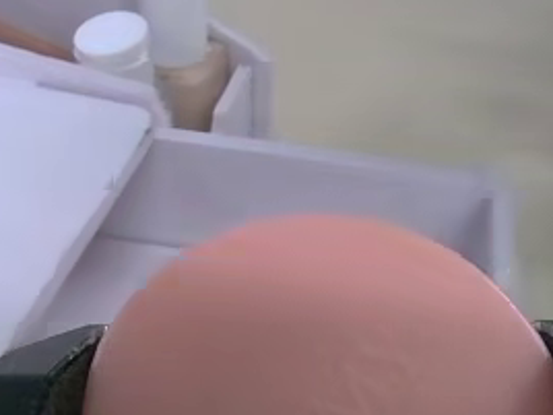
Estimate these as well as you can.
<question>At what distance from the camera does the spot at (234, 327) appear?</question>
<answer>8.5 cm</answer>
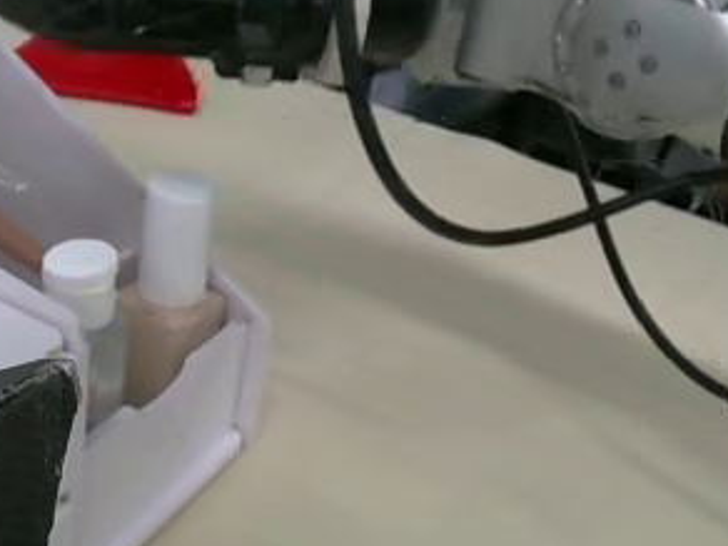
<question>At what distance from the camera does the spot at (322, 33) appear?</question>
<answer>31.3 cm</answer>
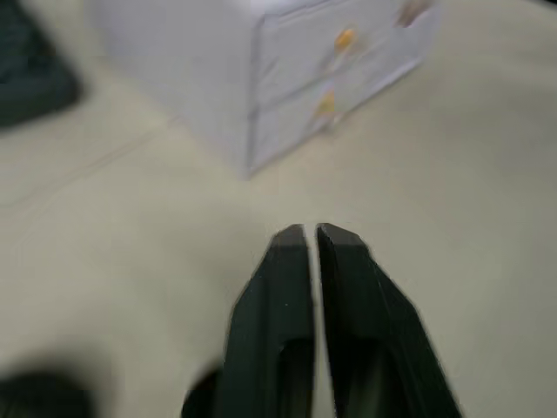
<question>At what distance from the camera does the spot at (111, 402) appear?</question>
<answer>16.9 cm</answer>
